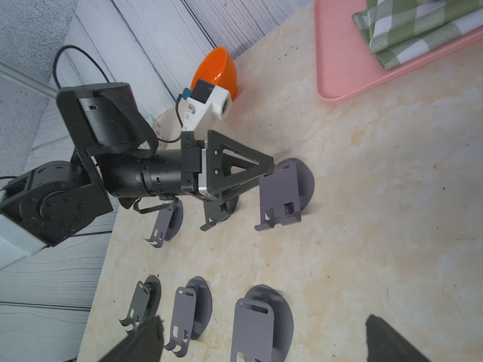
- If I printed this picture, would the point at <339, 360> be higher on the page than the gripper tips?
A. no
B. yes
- A
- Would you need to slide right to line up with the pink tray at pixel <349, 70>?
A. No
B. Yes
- B
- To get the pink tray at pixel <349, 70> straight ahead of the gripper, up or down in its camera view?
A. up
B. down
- A
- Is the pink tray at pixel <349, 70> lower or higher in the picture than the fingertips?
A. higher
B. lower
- A
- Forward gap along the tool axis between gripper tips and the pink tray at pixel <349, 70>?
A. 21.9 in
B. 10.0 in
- B
